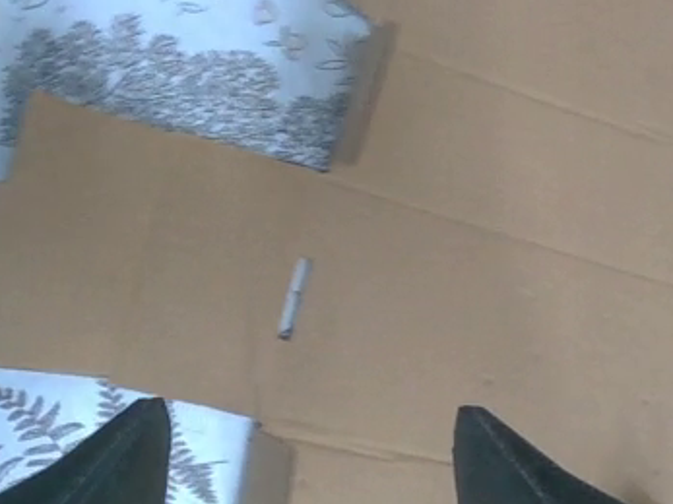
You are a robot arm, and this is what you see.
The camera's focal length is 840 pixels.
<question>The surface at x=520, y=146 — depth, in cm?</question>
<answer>30.6 cm</answer>
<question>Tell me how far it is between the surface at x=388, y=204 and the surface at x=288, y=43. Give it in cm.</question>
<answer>6.5 cm</answer>
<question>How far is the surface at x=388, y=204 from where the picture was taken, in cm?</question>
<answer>29.8 cm</answer>
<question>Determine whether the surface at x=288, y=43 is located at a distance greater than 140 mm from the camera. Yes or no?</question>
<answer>yes</answer>
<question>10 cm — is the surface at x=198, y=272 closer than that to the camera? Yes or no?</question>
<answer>no</answer>
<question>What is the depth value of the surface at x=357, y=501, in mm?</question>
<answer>307 mm</answer>
